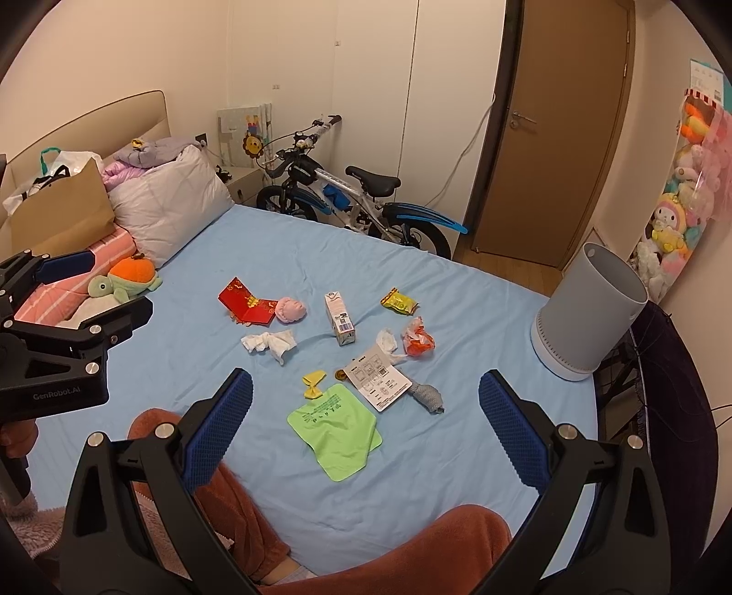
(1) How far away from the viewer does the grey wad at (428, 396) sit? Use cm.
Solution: The depth is 51.5cm.
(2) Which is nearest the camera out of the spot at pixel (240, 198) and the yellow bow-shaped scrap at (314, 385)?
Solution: Pretty sure it's the yellow bow-shaped scrap at (314, 385).
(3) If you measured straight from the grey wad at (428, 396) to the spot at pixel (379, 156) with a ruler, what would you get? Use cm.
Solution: Roughly 123.7cm.
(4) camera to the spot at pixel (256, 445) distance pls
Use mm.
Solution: 438mm, roughly.
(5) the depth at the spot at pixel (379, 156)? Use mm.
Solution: Looks like 1345mm.
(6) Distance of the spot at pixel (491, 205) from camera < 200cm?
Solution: Yes
